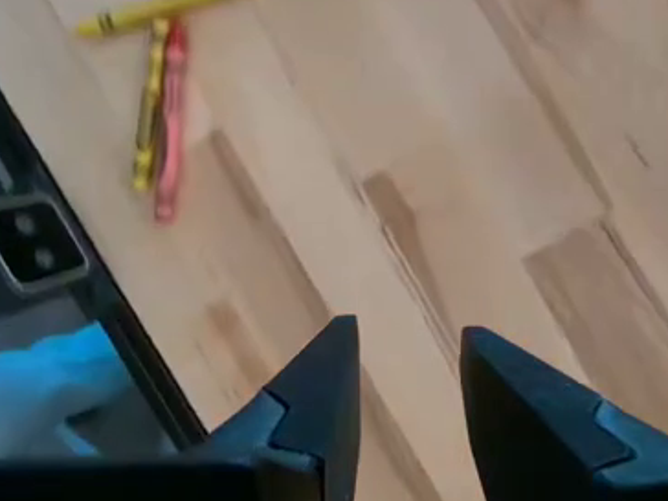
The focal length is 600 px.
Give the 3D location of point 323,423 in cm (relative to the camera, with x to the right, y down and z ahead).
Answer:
(-0.1, 1.9, 6.7)

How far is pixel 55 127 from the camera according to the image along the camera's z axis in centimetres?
30.8

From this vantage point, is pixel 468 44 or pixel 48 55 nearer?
pixel 468 44

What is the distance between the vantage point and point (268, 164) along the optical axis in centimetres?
27.8

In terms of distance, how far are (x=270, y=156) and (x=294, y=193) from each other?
20mm

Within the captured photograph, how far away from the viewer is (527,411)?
73mm

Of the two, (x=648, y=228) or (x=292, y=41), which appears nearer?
(x=648, y=228)

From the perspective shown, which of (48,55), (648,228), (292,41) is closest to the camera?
(648,228)

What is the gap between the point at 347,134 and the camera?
26.4cm

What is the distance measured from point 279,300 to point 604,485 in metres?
0.239

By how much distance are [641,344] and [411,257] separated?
104 millimetres

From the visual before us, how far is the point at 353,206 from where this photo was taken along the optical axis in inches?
10.61

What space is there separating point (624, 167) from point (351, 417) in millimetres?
199

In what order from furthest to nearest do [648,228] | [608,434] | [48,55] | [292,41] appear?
[48,55]
[292,41]
[648,228]
[608,434]

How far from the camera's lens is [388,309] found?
274 millimetres

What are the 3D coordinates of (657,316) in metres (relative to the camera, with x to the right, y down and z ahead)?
(0.135, 0.028, 0.240)

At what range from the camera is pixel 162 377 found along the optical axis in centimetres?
31.7

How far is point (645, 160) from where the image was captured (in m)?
0.230

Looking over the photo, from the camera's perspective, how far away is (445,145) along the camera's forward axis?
0.829ft

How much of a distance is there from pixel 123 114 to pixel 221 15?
6.9 centimetres

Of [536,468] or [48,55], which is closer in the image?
[536,468]

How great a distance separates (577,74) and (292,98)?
0.398ft

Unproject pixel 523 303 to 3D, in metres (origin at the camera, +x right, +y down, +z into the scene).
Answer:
(0.083, 0.023, 0.255)
